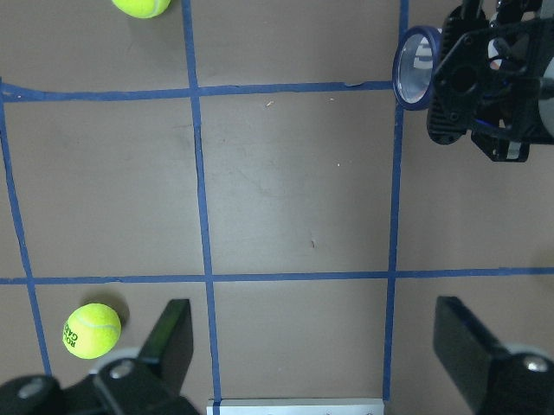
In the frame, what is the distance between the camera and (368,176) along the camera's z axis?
496 millimetres

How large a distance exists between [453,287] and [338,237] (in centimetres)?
16.9

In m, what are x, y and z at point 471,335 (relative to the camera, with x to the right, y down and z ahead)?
(0.053, 0.037, 0.115)

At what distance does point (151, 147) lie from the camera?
0.490m

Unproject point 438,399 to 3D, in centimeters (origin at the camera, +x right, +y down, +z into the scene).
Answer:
(22.2, 28.0, 58.1)

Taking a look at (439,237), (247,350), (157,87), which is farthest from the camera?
(247,350)

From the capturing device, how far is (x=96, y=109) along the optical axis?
1.570 ft

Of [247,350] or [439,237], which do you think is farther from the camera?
[247,350]

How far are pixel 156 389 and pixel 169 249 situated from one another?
45.3 centimetres

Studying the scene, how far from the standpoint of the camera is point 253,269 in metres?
0.530

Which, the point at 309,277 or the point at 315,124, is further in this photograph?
the point at 309,277

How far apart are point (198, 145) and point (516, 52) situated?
33.9 centimetres

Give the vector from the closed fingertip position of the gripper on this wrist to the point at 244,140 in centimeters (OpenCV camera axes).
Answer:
(-5.9, -11.7, 32.7)

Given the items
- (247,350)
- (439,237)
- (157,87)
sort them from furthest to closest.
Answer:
(247,350), (439,237), (157,87)

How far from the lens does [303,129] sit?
1.579ft

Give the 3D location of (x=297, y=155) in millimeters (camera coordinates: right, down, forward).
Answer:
(16, -61, 490)

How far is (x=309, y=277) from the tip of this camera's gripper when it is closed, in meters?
0.378

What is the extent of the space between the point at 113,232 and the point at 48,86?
19.0 centimetres

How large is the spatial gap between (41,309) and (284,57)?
0.465 metres

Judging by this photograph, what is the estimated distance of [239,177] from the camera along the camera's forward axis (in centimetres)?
49.8

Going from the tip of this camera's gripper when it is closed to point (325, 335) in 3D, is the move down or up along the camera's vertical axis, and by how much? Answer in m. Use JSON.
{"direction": "down", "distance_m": 0.140}

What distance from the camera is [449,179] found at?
0.495m

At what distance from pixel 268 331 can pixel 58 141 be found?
1.186 ft

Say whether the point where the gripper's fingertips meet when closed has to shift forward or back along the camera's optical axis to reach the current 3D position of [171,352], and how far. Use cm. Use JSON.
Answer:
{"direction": "back", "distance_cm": 4.0}

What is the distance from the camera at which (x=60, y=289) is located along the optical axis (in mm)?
543

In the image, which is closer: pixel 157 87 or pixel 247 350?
pixel 157 87

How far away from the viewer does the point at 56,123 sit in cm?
48.3
